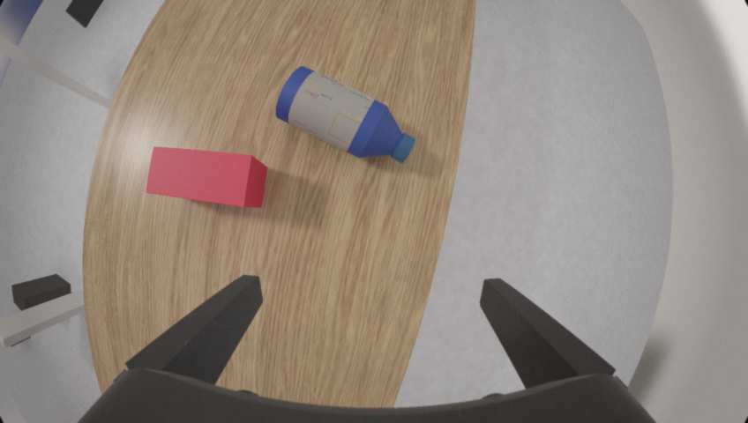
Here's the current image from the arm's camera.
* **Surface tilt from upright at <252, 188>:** 0°
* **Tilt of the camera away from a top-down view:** 10°
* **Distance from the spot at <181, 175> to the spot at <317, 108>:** 14.0 centimeters
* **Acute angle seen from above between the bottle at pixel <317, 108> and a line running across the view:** 26°
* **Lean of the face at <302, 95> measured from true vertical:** 74°
